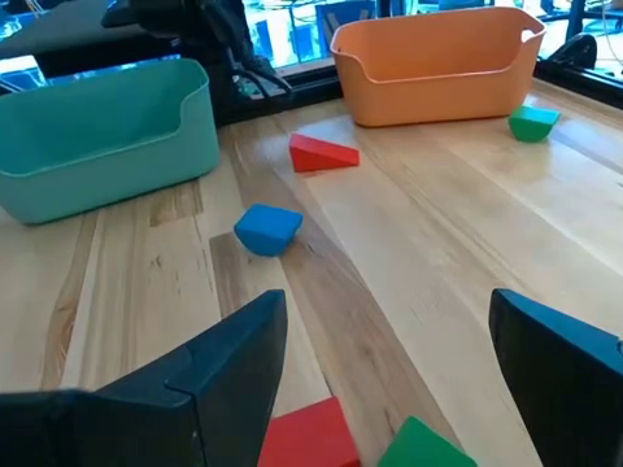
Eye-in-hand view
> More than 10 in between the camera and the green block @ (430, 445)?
No.
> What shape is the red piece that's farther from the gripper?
A wedge
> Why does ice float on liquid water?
Ice floats because water expands as it freezes, making it less dense than liquid water.
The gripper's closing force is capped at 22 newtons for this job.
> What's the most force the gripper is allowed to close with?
The gripper may close with at most 22 newtons.
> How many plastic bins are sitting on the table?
Two
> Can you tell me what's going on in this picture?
Dark gripper fingers reach over a wooden tabletop scattered with red, green and blue blocks, with a teal bin and an orange bin toward the back.
